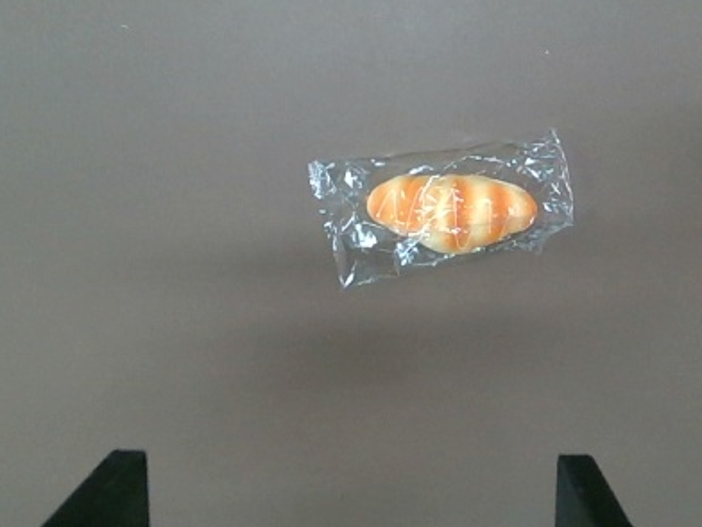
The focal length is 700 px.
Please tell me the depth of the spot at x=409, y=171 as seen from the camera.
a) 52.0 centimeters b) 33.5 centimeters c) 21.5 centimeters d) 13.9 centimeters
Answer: a) 52.0 centimeters
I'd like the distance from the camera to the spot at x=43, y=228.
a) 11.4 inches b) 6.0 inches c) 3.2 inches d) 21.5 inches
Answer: d) 21.5 inches
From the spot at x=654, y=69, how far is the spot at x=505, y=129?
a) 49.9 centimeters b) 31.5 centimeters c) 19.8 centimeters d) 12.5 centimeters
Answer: d) 12.5 centimeters
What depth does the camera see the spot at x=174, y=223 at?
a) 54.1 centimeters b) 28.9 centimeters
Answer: a) 54.1 centimeters
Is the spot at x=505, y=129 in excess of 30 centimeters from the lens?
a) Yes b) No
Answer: a) Yes
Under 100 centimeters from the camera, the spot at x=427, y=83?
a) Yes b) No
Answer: a) Yes
